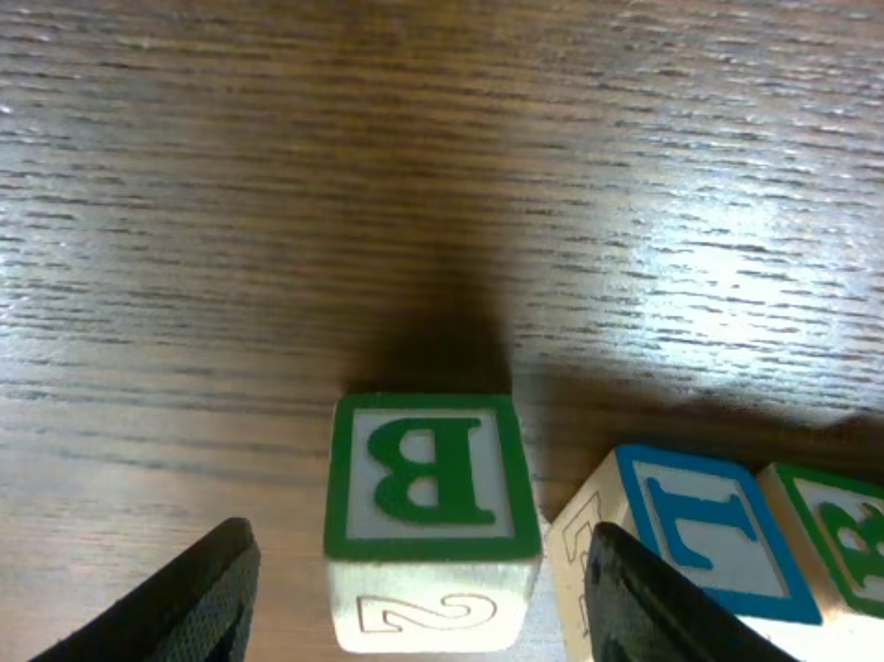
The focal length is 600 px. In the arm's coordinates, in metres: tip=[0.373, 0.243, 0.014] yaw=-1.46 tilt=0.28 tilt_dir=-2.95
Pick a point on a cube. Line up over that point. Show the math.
Cube: at (685, 500)
Going straight down, the gripper lands at: (417, 551)
Offset right in the image: about 0.046 m
Offset up in the image: about -0.001 m
Image right, in the arm's axes = (cos(yaw), sin(yaw)) = (cos(-1.46), sin(-1.46)) = (0.111, -0.994)
Image up, in the arm's axes = (-sin(yaw), cos(yaw)) = (0.994, 0.111)
Move = offset right * image right + offset up * image up = 0.046 * (0.111, -0.994) + (-0.001) * (0.994, 0.111) = (0.004, -0.046) m
New position = tip + move = (0.373, 0.243) + (0.004, -0.046) = (0.377, 0.197) m
Distance to move = sqrt(0.004^2 + (-0.046)^2) = 0.046 m
Already lined up (within 0.02 m)? 0.046 >= 0.02, so no
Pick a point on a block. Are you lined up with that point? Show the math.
Block: at (433, 544)
Going straight down, the gripper lands at: (417, 551)
Offset right in the image: about 0.003 m
Offset up in the image: about 0.015 m
Image right, in the arm's axes = (cos(yaw), sin(yaw)) = (cos(-1.46), sin(-1.46)) = (0.111, -0.994)
Image up, in the arm's axes = (-sin(yaw), cos(yaw)) = (0.994, 0.111)
Move = offset right * image right + offset up * image up = 0.003 * (0.111, -0.994) + 0.015 * (0.994, 0.111) = (0.015, -0.001) m
New position = tip + move = (0.373, 0.243) + (0.015, -0.001) = (0.388, 0.242) m
Distance to move = sqrt(0.015^2 + (-0.001)^2) = 0.015 m
Lined up (within 0.02 m)? 0.015 < 0.02, so yes
